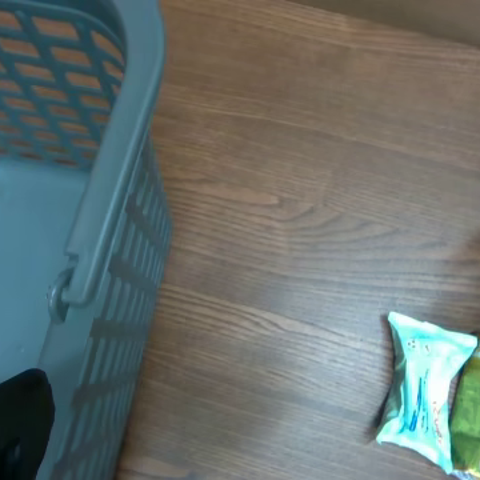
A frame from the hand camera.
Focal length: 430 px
Along the gripper's pointing direction, the snack pack at [435, 348] lies ahead of the fingertips by 0.26 m.
Measured sideways from the fingers, the position of the snack pack at [435, 348] is 0.16 m to the right.
